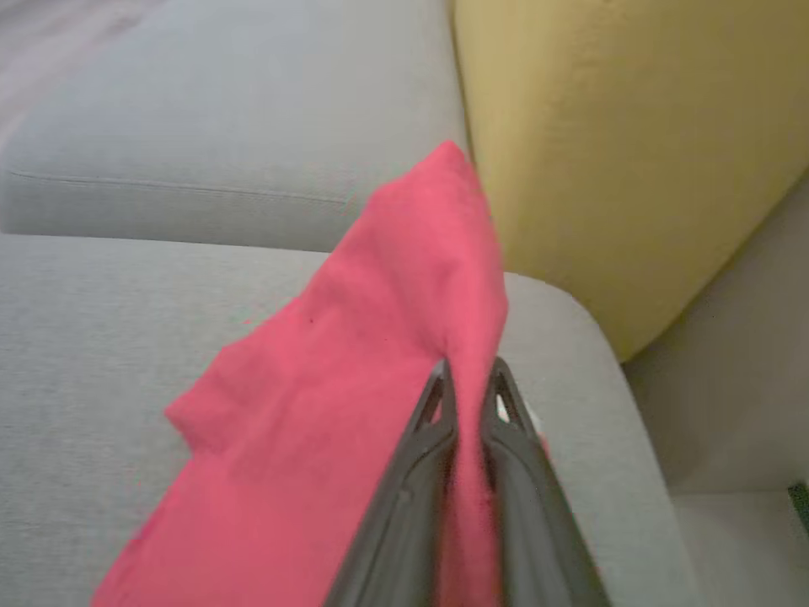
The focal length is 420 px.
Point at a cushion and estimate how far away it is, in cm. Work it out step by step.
Pixel: (222, 136)
Opposite edges: (22, 125), (464, 125)
Size in pixels = 464 - 22 = 442 px
True size ~ 54.4 cm
Distance = focal length * true size / size in pixels = 420 * 54.4 / 442 = 51.7 cm
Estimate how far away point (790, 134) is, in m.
0.38
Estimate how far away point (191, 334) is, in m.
0.28
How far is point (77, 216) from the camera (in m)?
0.42
